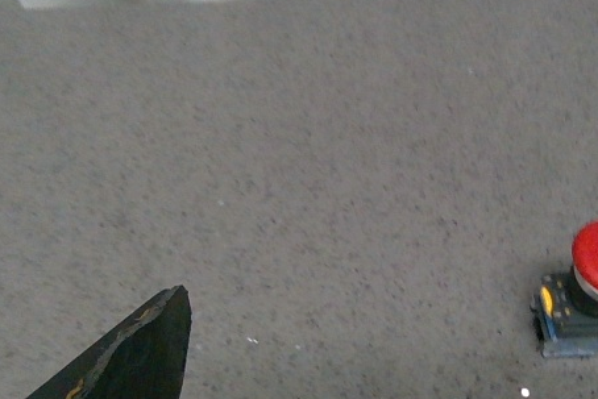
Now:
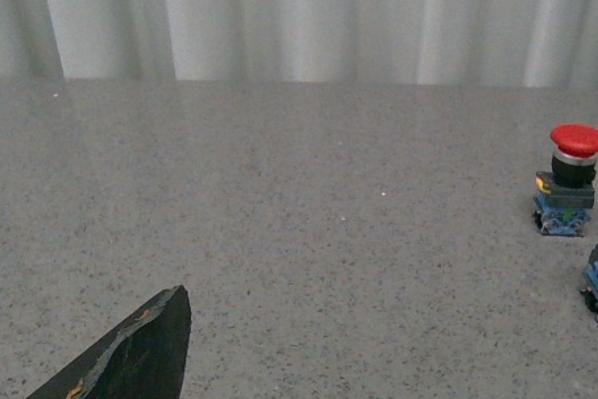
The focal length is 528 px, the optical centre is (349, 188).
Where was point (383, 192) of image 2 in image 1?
[308, 266]
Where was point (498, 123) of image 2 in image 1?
[483, 80]
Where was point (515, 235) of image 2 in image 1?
[499, 360]
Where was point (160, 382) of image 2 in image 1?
on the gripper
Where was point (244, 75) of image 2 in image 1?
out of view
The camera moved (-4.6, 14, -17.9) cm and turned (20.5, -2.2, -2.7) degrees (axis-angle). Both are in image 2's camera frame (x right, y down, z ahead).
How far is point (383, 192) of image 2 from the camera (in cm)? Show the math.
In image 1: (308, 266)
Lens distortion: small
Without the rotation = (308, 266) rotated by (-20.5, 2.2, 2.7) degrees = (316, 477)
Disparity in y = 477 - 192 = 285 px
Pixels from centre = 477 - 188 = 289 px
Depth = (focal length * move down - pixels from centre * move ahead) / disparity = (528 * 14 - 289 * (-17.9)) / 285 = (7392 - (-5173.1)) / 285 = 12565.1 / 285 = 44.1 cm
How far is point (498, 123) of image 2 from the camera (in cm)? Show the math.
In image 1: (483, 80)
Lens distortion: small
Without the rotation = (483, 80) rotated by (-20.5, 2.2, 2.7) degrees = (505, 278)
Disparity in y = 278 - 123 = 155 px
Pixels from centre = 278 - 188 = 90 px
Depth = (focal length * move down - pixels from centre * move ahead) / disparity = (528 * 14 - 90 * (-17.9)) / 155 = (7392 - (-1611)) / 155 = 9003 / 155 = 58.1 cm
